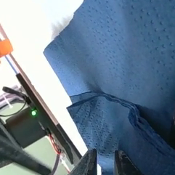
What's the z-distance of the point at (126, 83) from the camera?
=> roughly 115 millimeters
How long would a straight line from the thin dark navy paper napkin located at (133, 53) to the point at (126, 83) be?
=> roughly 20 millimeters
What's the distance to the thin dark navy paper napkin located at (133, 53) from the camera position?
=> roughly 98 millimeters
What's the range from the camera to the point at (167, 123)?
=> roughly 101 millimeters
